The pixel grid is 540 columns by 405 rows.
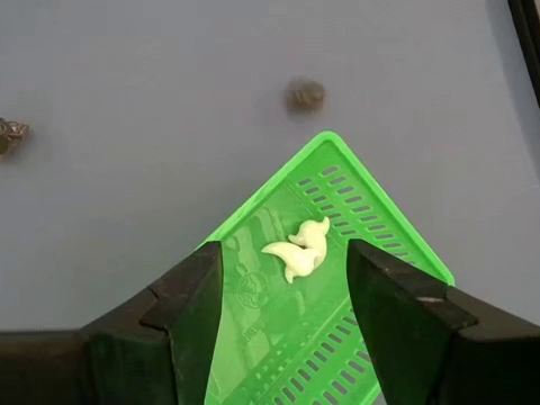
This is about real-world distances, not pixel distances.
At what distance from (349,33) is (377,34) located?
0.023 metres

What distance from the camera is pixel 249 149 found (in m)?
0.225

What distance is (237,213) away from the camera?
158 millimetres

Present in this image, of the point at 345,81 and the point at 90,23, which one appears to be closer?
the point at 90,23

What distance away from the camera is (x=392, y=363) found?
0.082 meters

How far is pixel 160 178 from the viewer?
0.206 m

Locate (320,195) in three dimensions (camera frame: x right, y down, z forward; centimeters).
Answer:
(2.9, -0.4, 21.6)

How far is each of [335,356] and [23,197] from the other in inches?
7.44

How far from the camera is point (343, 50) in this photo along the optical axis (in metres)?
0.252

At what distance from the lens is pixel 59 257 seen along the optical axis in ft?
0.608

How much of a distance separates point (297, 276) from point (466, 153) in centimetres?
16.2

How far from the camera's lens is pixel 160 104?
20.9cm

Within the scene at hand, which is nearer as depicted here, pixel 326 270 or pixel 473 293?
pixel 326 270

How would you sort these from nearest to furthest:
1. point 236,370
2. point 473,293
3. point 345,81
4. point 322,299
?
1. point 236,370
2. point 322,299
3. point 345,81
4. point 473,293

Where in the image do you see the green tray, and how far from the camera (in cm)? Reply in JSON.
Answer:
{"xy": [341, 203], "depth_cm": 20.9}

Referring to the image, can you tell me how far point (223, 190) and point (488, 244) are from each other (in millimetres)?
205

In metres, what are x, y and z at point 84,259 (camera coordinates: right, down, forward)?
(-0.099, 0.030, 0.189)

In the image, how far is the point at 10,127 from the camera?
177 mm
